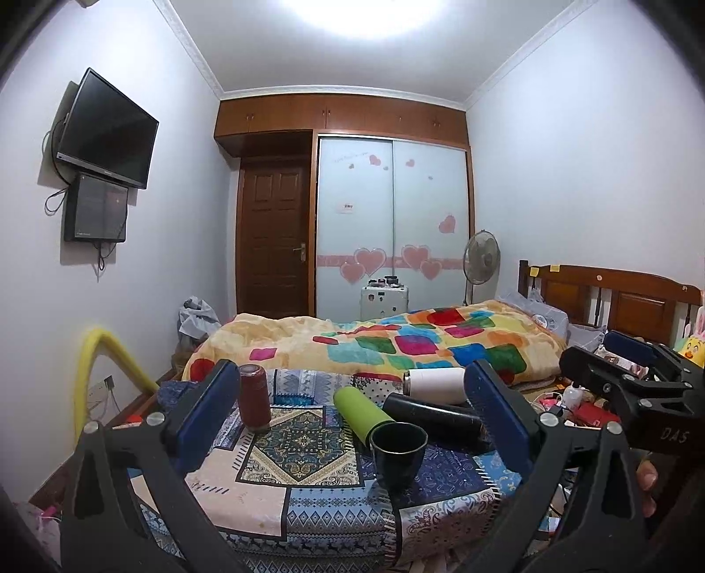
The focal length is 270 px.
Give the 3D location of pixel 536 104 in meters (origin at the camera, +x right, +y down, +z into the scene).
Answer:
(1.289, -1.262, 1.260)

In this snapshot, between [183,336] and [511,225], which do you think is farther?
[511,225]

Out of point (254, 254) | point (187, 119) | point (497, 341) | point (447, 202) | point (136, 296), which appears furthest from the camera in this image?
point (254, 254)

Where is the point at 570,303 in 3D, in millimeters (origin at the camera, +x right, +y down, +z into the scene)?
(1263, 112, 1207)

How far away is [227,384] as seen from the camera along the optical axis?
0.319 ft

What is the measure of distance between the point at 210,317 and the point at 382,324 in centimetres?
131.2

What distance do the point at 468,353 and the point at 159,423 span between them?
1.05m

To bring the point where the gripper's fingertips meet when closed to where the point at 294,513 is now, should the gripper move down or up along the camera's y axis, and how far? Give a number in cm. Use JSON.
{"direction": "down", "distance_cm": 25.5}

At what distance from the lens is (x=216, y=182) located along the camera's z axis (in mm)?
2386

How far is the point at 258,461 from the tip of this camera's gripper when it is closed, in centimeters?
36.3

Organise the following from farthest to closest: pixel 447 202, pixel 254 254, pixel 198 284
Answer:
pixel 254 254 > pixel 447 202 > pixel 198 284

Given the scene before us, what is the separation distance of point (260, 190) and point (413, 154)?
173.3cm

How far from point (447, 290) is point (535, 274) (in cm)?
101.8

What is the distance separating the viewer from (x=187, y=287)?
75.36 inches

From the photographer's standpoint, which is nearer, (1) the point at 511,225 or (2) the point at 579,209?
(2) the point at 579,209

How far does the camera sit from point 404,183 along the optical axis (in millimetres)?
2384

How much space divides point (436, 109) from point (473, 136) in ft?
1.56

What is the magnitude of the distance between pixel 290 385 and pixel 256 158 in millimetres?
2926

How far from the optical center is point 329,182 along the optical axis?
234.6 cm

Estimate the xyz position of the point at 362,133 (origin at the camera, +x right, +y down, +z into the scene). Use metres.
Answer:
(0.084, -1.409, 2.272)

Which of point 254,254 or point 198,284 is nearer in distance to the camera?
point 198,284

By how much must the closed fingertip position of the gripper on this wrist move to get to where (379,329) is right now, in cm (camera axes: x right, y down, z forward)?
(11.0, 16.1, 102.0)

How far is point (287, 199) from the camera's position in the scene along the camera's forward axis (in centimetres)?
289.9

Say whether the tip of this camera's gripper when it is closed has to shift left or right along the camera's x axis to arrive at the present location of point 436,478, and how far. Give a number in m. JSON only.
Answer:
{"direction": "right", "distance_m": 0.120}

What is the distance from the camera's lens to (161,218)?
1475 mm

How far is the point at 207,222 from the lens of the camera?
7.482ft

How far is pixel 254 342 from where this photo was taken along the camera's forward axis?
3.098 feet
